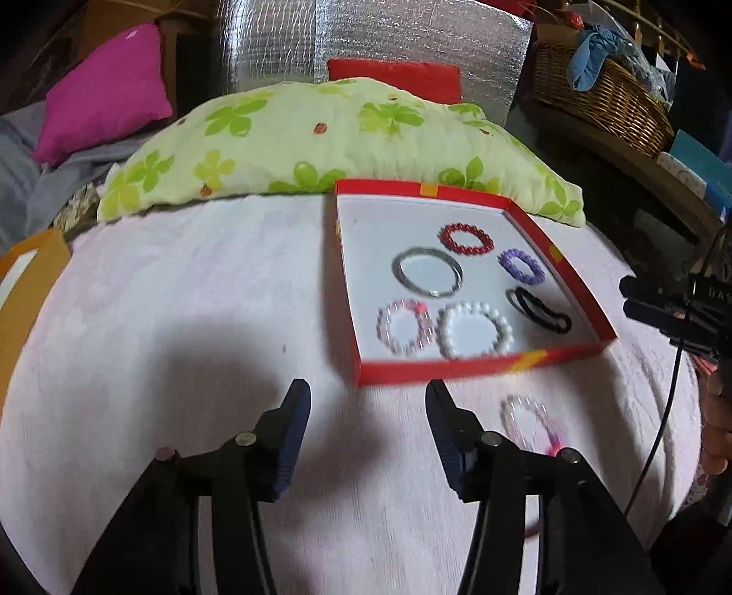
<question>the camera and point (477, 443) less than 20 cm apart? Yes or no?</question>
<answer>yes</answer>
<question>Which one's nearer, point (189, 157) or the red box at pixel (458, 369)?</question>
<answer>the red box at pixel (458, 369)</answer>
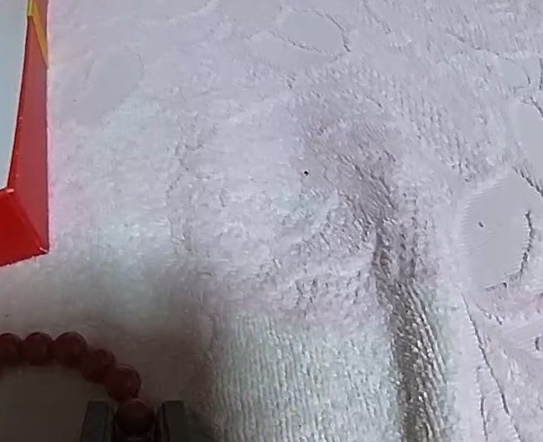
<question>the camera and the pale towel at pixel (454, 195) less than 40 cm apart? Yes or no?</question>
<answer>yes</answer>
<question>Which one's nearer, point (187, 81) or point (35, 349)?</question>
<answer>point (35, 349)</answer>
